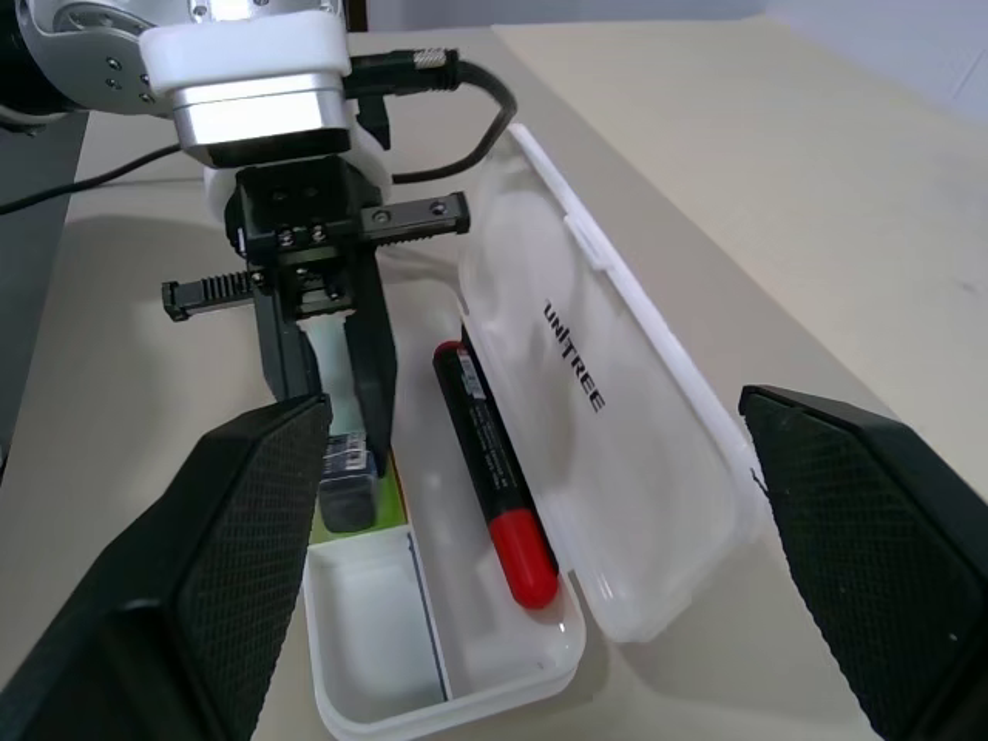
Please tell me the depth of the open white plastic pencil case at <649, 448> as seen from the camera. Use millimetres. 175 millimetres
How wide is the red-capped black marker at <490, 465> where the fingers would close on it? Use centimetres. 1.8 centimetres
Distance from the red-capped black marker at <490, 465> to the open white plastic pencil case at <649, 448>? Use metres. 0.074 metres
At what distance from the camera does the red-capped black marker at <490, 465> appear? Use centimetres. 23.1 centimetres
